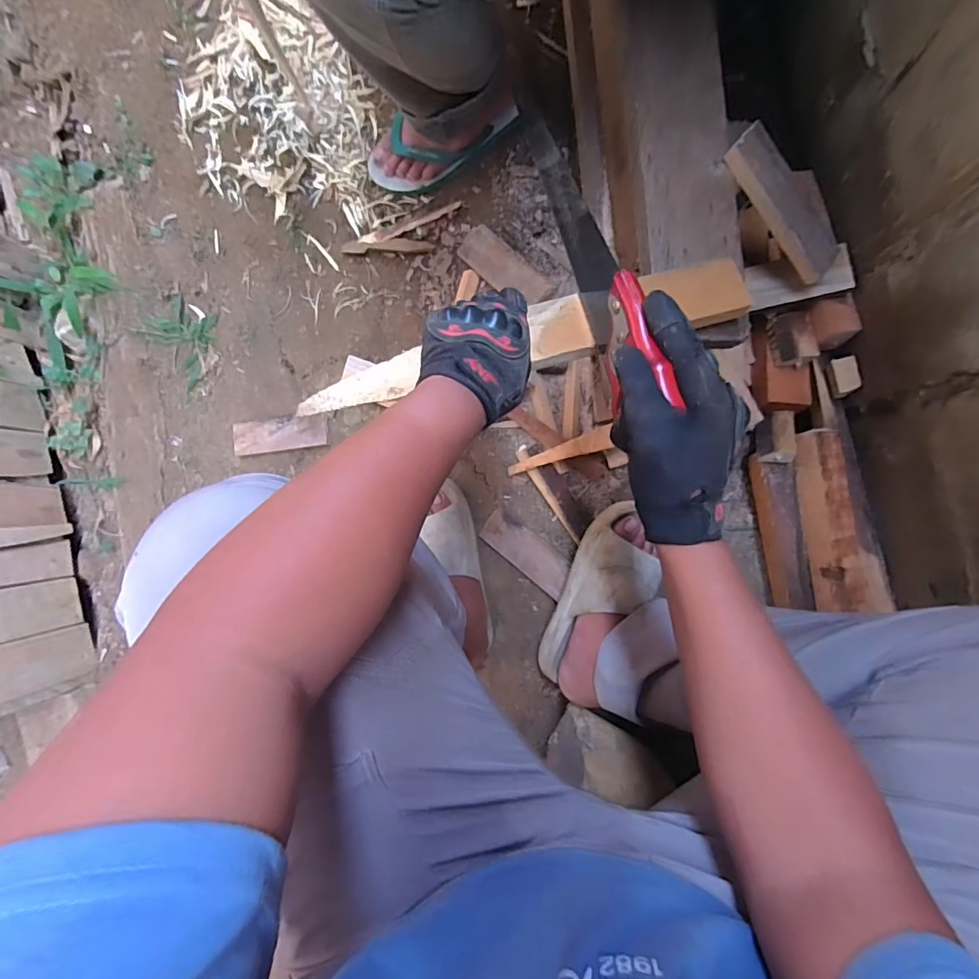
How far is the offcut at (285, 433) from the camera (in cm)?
83.7
